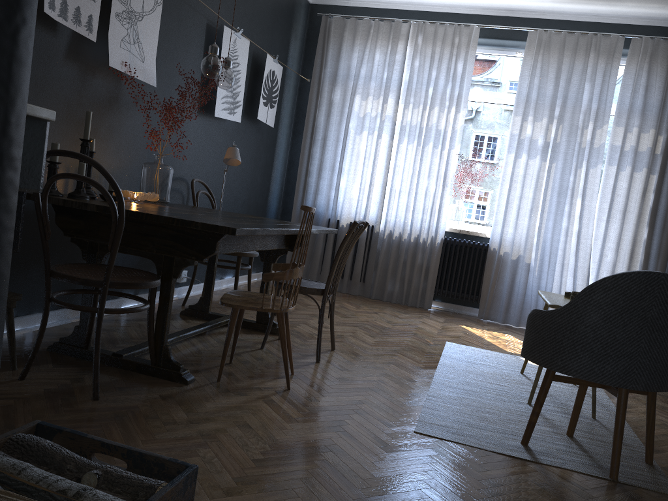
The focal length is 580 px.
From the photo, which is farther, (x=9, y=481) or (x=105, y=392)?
(x=105, y=392)

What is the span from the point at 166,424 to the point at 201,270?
2.76m

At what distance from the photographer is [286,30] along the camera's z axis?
5614mm

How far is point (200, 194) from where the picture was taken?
4525 mm

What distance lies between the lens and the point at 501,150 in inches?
232

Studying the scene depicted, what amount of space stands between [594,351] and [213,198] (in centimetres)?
305

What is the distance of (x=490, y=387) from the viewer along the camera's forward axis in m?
3.24

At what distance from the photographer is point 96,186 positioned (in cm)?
212

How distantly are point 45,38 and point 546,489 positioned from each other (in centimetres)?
294

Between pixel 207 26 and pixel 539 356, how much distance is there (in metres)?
3.30

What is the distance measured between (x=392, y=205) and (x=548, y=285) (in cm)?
166

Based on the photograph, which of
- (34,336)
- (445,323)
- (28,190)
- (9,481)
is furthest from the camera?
(445,323)

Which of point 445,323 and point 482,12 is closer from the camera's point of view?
point 445,323

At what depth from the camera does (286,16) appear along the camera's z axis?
18.2 feet

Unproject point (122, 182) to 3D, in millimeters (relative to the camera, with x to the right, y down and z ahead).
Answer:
(-1297, -476, 3555)

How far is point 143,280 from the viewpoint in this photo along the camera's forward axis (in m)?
2.38

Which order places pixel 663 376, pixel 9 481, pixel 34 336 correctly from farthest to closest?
pixel 34 336, pixel 663 376, pixel 9 481

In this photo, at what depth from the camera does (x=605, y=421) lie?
2932 mm

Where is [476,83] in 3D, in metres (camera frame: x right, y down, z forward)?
(1.46, -1.80, 5.93)

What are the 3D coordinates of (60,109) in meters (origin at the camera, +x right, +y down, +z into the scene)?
(-1.40, -0.77, 2.96)

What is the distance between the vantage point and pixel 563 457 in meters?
2.35

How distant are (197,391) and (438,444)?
1030 millimetres
